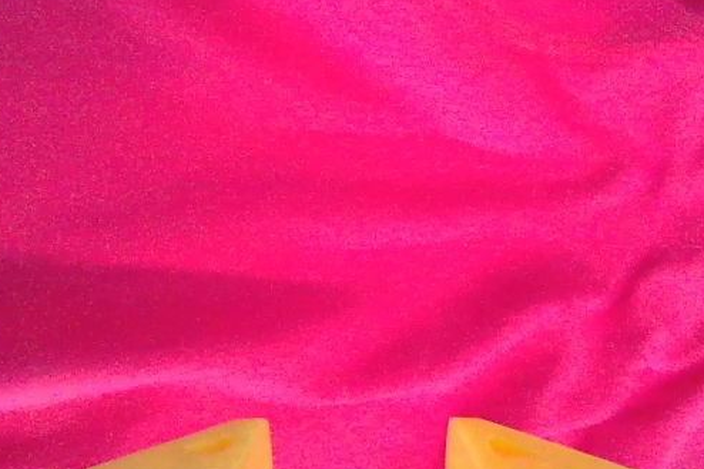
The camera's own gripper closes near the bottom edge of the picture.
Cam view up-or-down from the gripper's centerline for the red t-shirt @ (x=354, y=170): up
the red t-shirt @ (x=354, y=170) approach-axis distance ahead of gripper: 10cm
